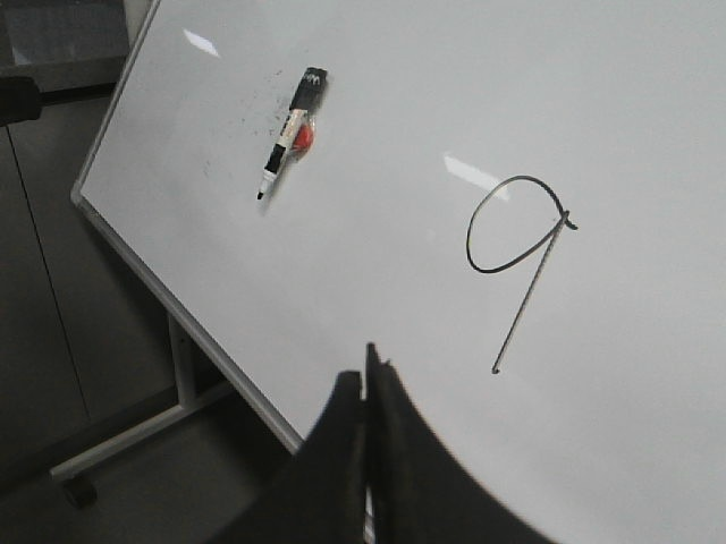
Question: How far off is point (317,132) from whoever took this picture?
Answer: approximately 55.3 cm

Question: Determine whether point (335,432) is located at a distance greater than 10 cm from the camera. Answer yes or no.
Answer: no

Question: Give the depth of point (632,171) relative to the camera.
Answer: approximately 37.3 cm

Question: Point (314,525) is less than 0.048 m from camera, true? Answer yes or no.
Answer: no

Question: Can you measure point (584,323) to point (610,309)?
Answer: approximately 1.9 cm

